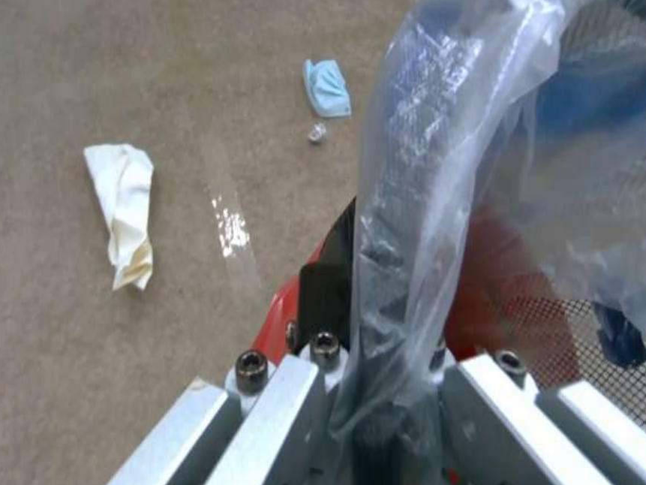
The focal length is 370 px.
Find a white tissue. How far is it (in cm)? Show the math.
Pixel: (121, 170)
Endpoints: (115, 144), (145, 285)
Apparent size = √((145 - 115)² + (285 - 144)²) = 144 px
Actual size ≈ 20.5 cm
Depth = focal length · actual size / apparent size = 370 · 20.5 / 144 = 52.7 cm
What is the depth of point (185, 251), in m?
0.54
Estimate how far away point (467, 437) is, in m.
0.08
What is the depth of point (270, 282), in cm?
53.3
